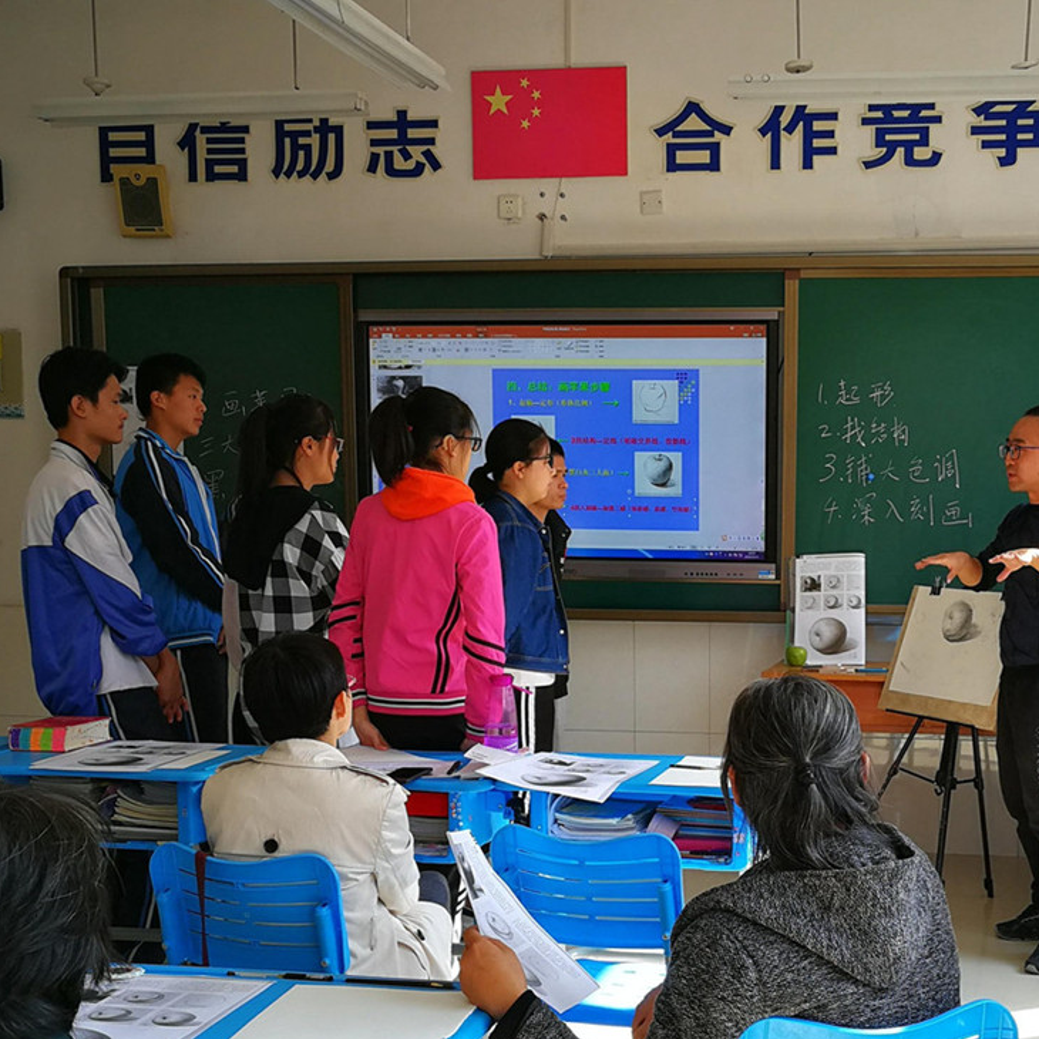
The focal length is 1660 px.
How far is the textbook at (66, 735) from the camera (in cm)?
421.7
